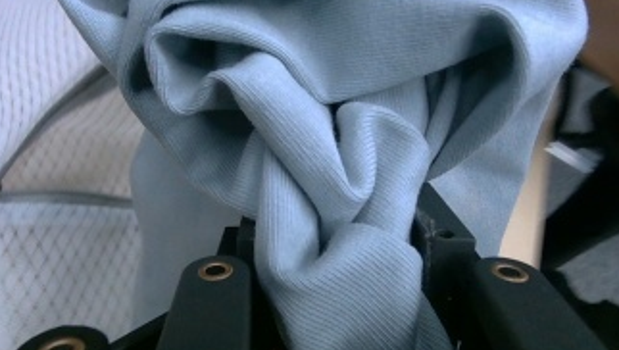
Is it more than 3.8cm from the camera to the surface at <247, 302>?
yes
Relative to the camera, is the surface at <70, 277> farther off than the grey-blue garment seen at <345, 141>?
yes
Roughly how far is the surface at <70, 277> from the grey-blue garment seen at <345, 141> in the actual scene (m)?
0.181m
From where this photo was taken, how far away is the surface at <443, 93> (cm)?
9.2cm
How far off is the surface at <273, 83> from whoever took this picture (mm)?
77mm
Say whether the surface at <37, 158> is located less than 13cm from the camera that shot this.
no
